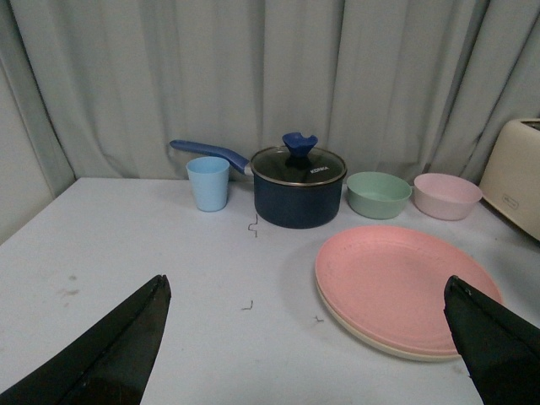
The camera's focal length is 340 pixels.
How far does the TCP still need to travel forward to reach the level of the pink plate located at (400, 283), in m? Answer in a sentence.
The approach-axis offset between the TCP and the pink plate is 0.266 meters.
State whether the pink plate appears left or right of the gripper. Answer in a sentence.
To line up with the pink plate, the gripper must shift right.
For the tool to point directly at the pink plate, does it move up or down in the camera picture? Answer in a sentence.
In this camera frame, the fingers aim at the pink plate once they move down.
